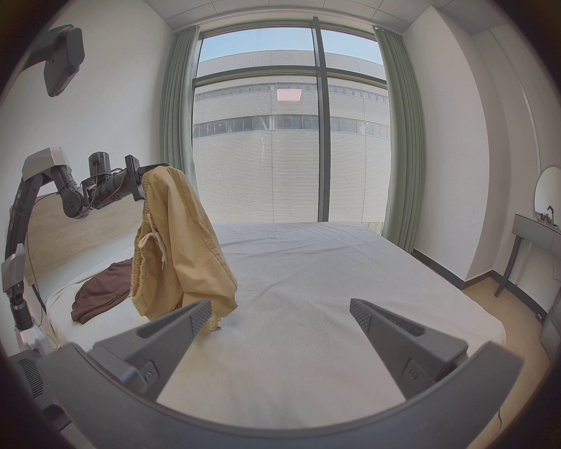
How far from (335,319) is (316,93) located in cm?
194.4

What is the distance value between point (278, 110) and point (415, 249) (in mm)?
2204

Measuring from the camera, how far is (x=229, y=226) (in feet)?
4.419

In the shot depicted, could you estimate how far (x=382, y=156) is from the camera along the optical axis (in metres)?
1.341

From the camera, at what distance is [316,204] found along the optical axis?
1.604 metres

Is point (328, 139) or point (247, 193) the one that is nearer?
point (328, 139)

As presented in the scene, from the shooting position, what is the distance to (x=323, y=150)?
1339 mm

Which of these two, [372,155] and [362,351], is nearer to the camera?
[362,351]

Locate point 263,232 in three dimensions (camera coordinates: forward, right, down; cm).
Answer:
(117.5, -13.4, 6.1)

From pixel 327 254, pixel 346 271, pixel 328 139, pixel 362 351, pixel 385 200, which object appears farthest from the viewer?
pixel 385 200

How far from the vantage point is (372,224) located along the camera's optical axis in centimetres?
151.4

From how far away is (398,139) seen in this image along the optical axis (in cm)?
115.8

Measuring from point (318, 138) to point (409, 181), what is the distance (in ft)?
3.482

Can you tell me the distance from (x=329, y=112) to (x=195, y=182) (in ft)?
4.957

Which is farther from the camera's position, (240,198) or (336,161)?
(240,198)

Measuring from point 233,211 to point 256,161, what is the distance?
1.902ft

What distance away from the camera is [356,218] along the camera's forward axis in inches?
59.42

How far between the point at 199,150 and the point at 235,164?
1.470 feet

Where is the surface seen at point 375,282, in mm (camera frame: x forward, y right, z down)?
(529, 385, 234)

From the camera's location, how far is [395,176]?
1262mm

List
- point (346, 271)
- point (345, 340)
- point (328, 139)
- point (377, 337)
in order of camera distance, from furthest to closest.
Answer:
point (328, 139)
point (346, 271)
point (345, 340)
point (377, 337)

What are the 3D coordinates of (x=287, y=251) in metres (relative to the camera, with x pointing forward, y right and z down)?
(0.858, 0.043, 0.150)

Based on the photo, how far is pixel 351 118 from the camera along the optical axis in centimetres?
127.3
